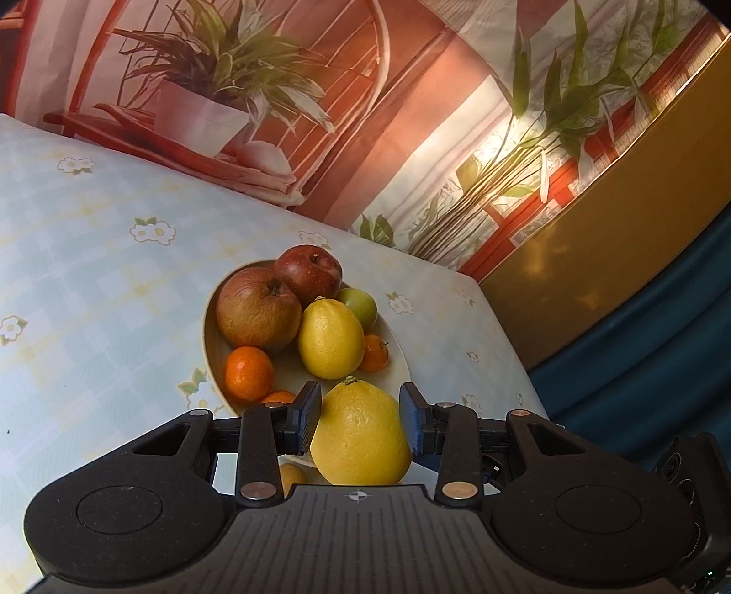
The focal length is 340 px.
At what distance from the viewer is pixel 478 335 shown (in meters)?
0.53

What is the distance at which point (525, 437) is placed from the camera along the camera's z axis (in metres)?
0.08

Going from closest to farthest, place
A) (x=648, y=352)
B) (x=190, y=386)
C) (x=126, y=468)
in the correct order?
(x=126, y=468)
(x=190, y=386)
(x=648, y=352)

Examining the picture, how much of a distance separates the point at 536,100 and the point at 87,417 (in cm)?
69.4

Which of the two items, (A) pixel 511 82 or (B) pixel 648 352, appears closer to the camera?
(A) pixel 511 82

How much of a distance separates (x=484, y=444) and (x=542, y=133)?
24.36 inches

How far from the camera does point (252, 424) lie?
0.09m

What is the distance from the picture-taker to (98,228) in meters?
0.23

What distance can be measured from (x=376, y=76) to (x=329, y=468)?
0.46m

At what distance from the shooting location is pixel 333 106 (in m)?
0.41

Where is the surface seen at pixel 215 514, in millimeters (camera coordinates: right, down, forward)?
(-27, 38, 51)

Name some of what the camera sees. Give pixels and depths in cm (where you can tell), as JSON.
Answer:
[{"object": "green fruit", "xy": [359, 305]}, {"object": "large yellow lemon", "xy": [361, 437], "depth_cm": 14.0}, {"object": "cream plate", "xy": [210, 320], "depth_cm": 23.0}]

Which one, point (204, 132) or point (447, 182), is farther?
point (447, 182)

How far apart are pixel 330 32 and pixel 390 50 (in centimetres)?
8.4

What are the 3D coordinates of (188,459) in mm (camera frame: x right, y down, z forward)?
(-40, 35, 67)

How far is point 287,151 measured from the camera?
1.490 feet

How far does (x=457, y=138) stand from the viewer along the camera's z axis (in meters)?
0.50

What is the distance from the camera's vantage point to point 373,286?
43.4 cm
